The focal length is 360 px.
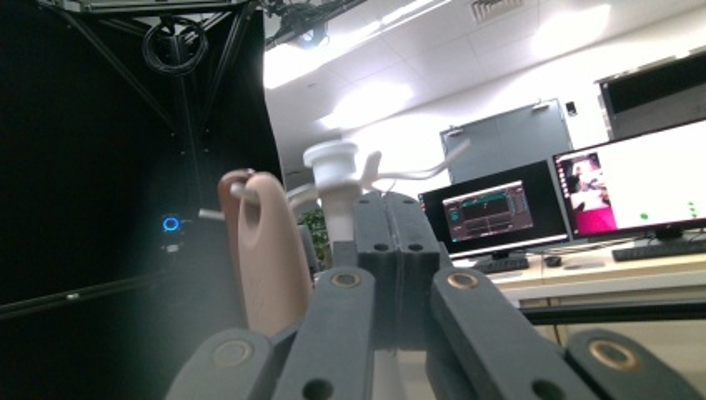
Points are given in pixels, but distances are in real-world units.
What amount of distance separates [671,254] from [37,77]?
83.51 inches

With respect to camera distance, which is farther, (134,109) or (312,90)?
(312,90)

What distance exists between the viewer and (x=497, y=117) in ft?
12.871

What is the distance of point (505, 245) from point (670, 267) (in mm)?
591

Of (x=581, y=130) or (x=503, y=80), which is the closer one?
(x=581, y=130)

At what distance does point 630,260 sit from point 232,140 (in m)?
1.506

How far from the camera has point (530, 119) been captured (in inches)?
149.19

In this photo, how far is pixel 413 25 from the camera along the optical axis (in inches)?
113.65

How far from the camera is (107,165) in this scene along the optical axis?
4.193ft

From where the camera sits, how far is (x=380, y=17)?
2.660 metres

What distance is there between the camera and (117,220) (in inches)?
50.26

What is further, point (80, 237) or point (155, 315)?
point (155, 315)

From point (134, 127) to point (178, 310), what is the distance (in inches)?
28.74

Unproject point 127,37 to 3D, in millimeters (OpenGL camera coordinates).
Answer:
(-855, 620, -1368)

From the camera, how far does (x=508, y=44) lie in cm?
339.0

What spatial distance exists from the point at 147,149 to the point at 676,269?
72.01 inches

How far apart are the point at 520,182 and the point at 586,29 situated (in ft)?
9.111

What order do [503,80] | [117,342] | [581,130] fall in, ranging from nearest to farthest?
1. [117,342]
2. [581,130]
3. [503,80]

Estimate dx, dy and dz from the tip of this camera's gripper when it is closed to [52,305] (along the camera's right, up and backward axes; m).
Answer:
(-0.894, -0.305, -0.949)

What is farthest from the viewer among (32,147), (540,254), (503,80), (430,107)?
(430,107)

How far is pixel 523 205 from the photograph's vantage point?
60.89 inches

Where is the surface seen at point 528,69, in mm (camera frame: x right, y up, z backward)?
(1907, 1406, -3862)

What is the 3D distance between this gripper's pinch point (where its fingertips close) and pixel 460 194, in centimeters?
164.7

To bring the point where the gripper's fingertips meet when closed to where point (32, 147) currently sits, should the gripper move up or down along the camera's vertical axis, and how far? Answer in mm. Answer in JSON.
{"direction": "up", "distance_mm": 170}

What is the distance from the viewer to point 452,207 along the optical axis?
5.581 feet

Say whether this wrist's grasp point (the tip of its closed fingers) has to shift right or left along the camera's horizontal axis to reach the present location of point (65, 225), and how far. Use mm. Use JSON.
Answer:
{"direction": "left", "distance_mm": 918}

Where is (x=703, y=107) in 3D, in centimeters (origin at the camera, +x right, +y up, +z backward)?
(311.4, 81.7, -318.0)
